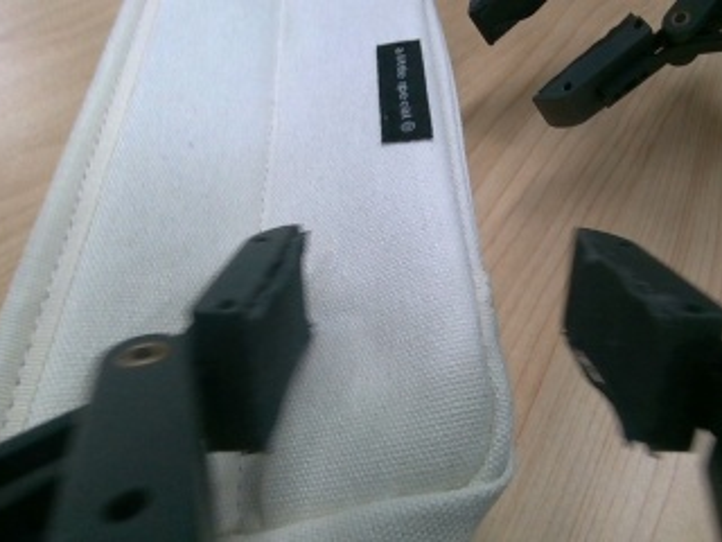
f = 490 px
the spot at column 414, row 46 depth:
0.180 meters
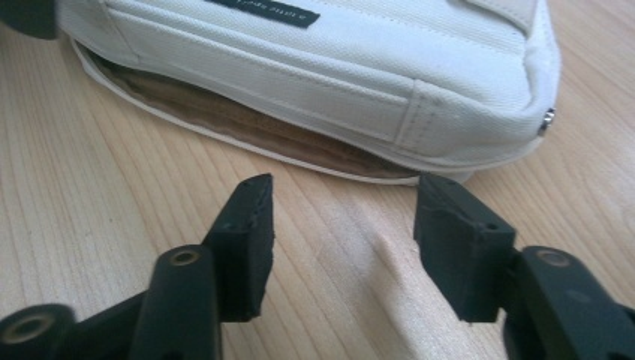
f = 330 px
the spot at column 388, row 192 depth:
0.143 meters
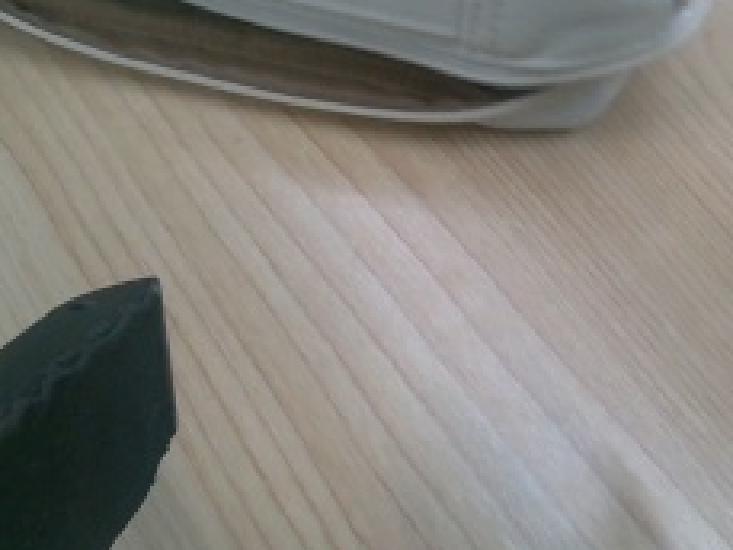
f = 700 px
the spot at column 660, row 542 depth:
0.132 meters
